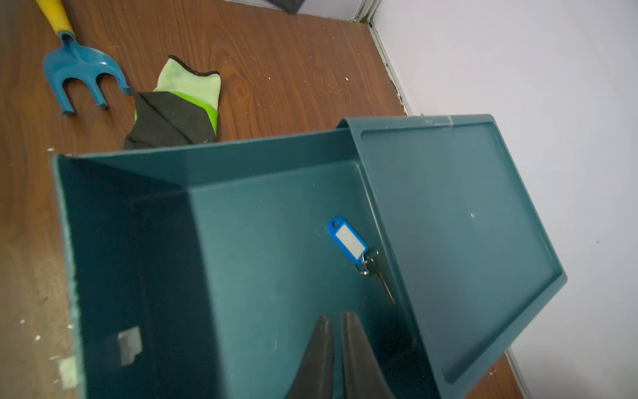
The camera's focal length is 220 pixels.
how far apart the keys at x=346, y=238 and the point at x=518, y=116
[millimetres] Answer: 390 mm
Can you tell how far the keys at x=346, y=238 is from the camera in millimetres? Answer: 202 mm
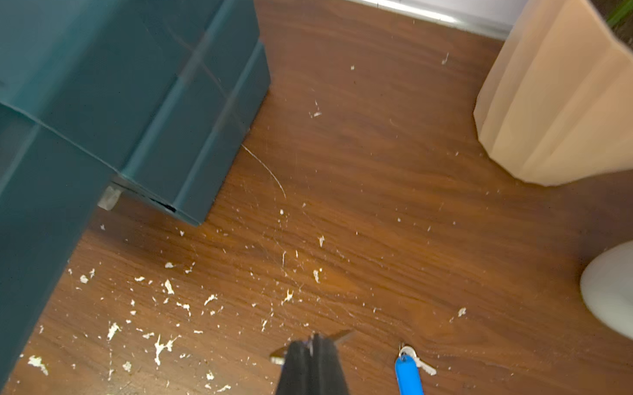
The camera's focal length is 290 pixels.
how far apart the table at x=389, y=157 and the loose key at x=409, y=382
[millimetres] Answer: 239 mm
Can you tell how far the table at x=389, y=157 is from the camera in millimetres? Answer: 391 mm
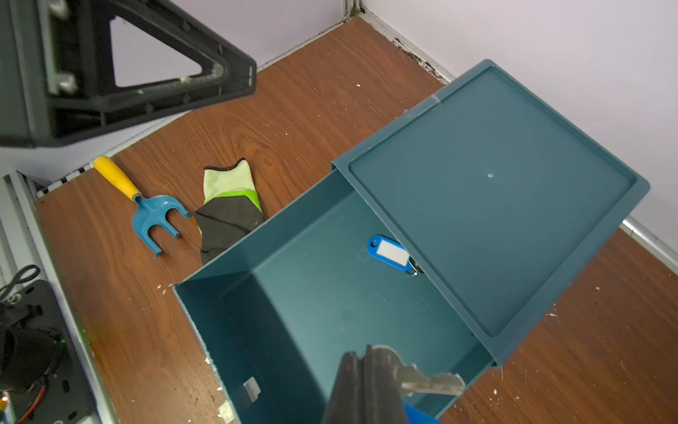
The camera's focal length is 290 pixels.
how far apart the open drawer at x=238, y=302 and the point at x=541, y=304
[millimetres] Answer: 340 mm
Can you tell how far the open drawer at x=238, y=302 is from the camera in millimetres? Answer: 397 mm
